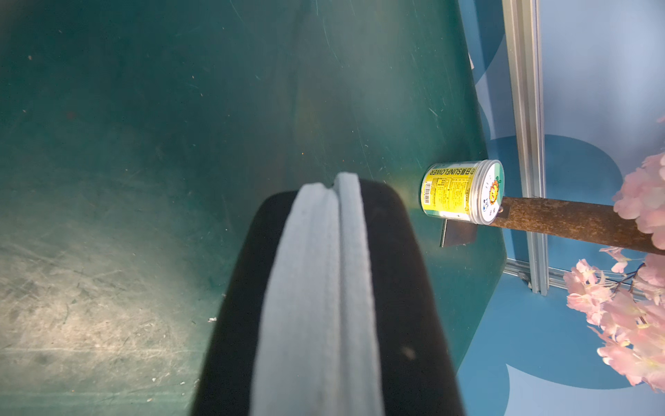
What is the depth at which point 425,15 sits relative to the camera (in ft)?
0.979

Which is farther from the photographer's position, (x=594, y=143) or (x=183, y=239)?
(x=594, y=143)

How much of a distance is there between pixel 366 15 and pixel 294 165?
172mm

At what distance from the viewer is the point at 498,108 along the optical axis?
0.383 m

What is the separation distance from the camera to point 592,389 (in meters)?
0.475

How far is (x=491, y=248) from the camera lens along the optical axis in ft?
1.948

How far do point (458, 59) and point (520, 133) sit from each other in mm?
144

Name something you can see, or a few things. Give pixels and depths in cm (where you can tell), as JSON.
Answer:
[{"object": "yellow-labelled jar", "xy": [460, 190], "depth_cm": 31.0}, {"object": "black sleeve", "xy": [392, 287]}]

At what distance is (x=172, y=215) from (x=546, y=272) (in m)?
0.773

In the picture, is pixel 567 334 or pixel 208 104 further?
pixel 567 334

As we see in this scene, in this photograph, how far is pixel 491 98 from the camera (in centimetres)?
38.0

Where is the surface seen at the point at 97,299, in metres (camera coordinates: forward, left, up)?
(0.160, 0.160, -0.051)

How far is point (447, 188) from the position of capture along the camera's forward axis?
1.055 feet

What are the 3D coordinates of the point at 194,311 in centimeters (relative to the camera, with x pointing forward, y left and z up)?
(19.8, 11.5, -7.3)

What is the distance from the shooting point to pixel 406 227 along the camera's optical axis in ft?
0.258

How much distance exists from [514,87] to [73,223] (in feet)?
1.585

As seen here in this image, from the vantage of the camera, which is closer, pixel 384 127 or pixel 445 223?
pixel 384 127

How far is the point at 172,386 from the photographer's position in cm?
19.8
